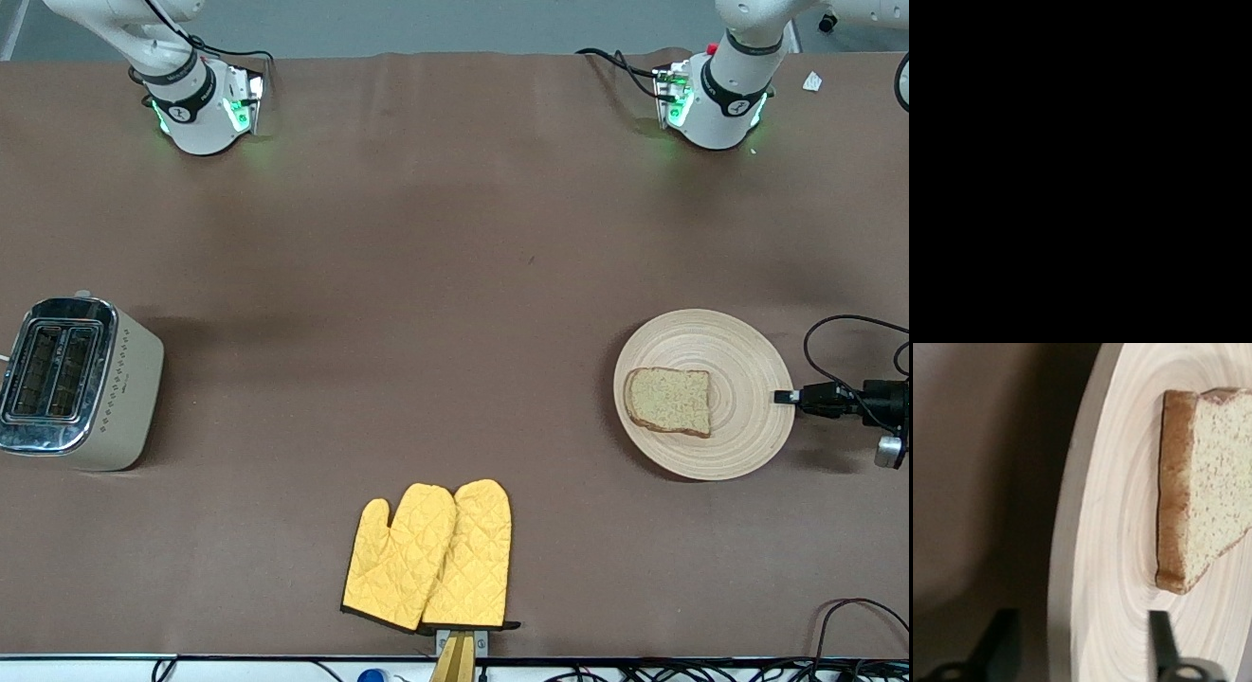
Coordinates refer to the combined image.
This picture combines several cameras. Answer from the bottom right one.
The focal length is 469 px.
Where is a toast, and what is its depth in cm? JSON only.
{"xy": [1223, 485], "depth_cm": 30.2}
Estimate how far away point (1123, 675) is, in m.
0.235
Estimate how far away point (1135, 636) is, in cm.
25.3
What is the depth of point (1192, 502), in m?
0.267
